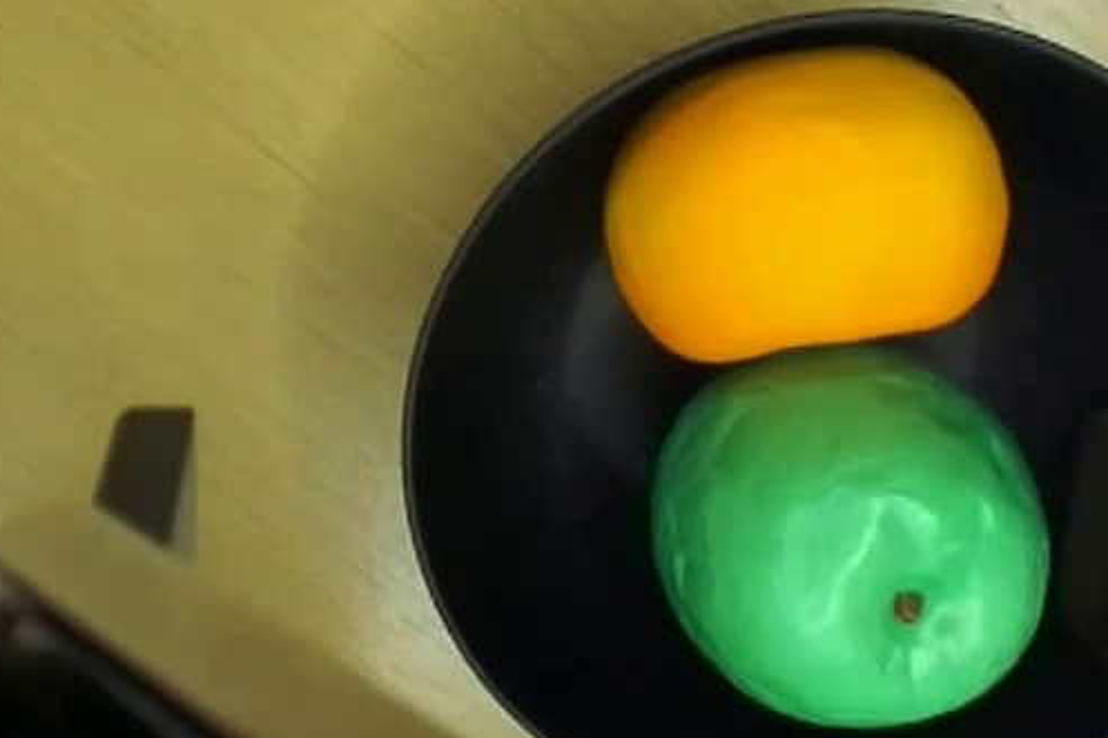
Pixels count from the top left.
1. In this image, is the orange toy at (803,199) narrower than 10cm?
yes
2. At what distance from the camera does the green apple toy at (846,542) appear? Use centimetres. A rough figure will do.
32cm
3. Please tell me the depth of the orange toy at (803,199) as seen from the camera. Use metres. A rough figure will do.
0.31m
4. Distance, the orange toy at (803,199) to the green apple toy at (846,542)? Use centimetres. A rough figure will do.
7cm
